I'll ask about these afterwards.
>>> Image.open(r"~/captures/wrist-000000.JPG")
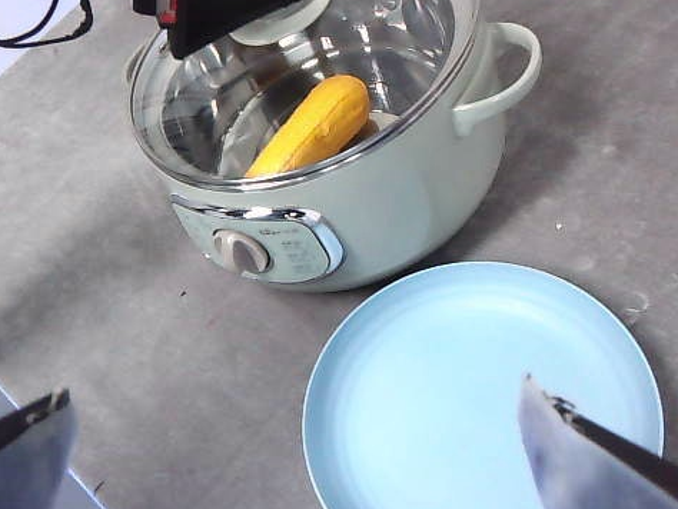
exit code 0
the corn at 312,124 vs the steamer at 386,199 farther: the corn
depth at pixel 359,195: 0.373 m
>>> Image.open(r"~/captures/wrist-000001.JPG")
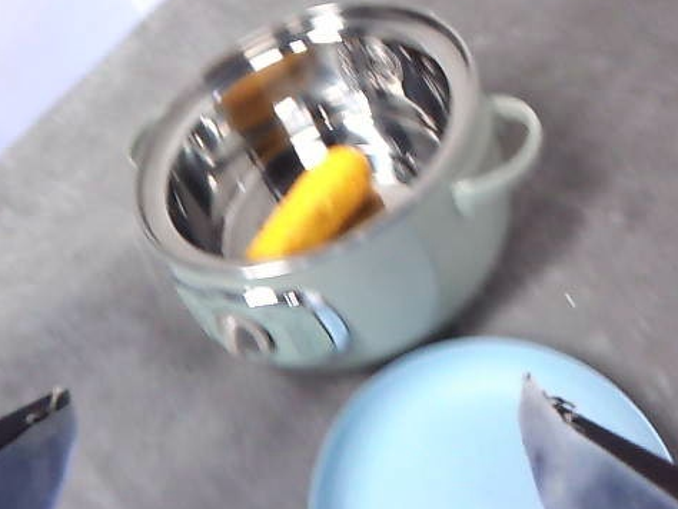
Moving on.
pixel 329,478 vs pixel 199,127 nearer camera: pixel 329,478
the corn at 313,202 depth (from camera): 0.449 m
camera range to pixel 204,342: 0.514 m
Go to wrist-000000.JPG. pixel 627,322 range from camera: 0.398 m
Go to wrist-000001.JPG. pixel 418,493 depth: 0.381 m
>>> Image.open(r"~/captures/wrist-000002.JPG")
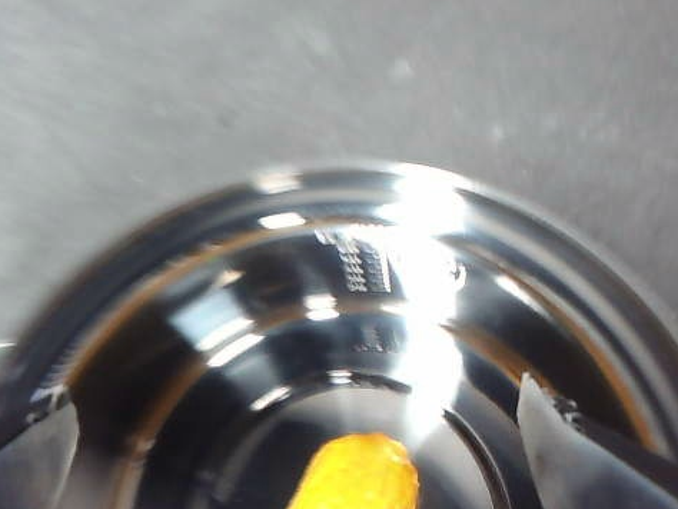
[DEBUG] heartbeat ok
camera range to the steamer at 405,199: 0.225 m
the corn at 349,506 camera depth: 0.225 m
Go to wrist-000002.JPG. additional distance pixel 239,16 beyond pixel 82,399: 0.251 m
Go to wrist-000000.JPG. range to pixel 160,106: 0.455 m
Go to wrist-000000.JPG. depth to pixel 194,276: 0.522 m
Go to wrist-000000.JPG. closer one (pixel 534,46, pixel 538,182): pixel 534,46
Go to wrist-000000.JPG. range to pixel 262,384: 0.446 m
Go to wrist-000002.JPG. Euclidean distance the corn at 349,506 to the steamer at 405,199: 0.110 m
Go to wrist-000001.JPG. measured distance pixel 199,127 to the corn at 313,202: 0.111 m
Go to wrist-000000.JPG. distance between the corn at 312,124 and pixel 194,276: 0.162 m
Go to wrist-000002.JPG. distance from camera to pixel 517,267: 0.220 m
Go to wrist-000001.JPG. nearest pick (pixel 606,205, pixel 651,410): pixel 651,410
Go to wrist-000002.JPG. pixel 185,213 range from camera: 0.235 m
